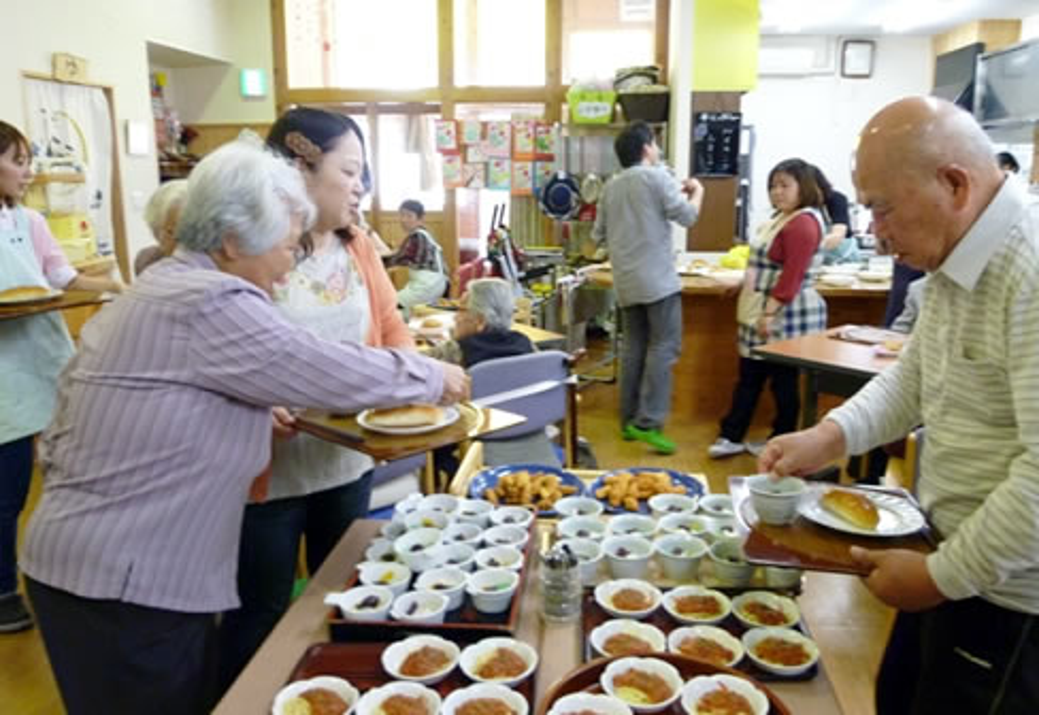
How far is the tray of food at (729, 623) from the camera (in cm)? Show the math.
Opposite edges: (582, 634), (806, 631)
Real size ≈ 36.3 cm
Size in pixels = √((806 − 582)² + (634 − 631)²) = 224 px
Focal length ≈ 820 px
Depth = focal length × real size / size in pixels = 820 × 36.3 / 224 = 132.9 cm
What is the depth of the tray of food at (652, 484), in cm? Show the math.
Opposite edges: (588, 490), (705, 490)
Real size ≈ 27.8 cm
Size in pixels = 705 − 588 = 117 px
Depth = focal length × real size / size in pixels = 820 × 27.8 / 117 = 194.8 cm
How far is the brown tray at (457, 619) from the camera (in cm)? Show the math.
Opposite edges: (330, 639), (527, 576)
Real size ≈ 33.6 cm
Size in pixels = √((527 − 330)² + (639 − 576)²) = 207 px
Depth = focal length × real size / size in pixels = 820 × 33.6 / 207 = 133.1 cm
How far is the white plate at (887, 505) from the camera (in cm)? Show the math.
Opposite edges: (797, 509), (928, 525)
Real size ≈ 21.5 cm
Size in pixels = √((928 − 797)² + (525 − 509)²) = 132 px
Depth = focal length × real size / size in pixels = 820 × 21.5 / 132 = 133.6 cm
